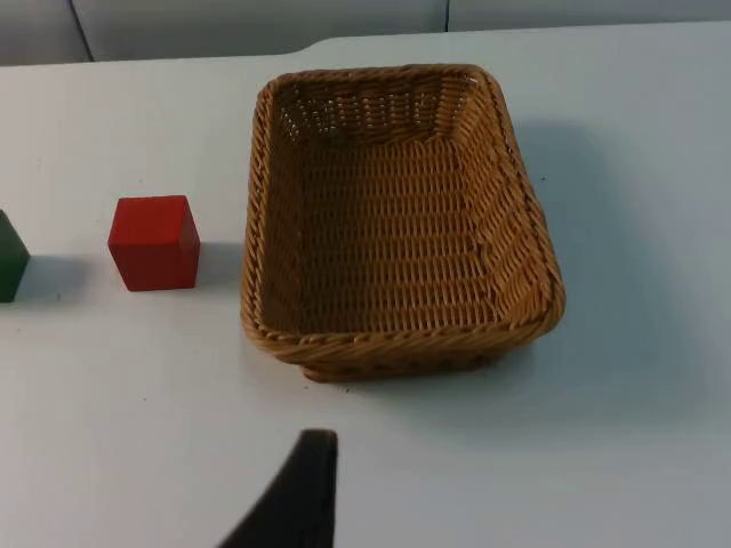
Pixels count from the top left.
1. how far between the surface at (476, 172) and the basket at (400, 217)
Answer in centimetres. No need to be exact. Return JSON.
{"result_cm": 7}
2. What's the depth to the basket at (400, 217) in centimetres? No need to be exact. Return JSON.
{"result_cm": 56}
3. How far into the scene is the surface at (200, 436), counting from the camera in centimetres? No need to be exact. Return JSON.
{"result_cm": 44}
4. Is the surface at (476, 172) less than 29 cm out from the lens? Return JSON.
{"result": false}
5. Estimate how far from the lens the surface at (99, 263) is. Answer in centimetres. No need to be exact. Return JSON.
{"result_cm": 55}
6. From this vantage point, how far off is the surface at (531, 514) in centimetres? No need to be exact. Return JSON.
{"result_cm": 40}
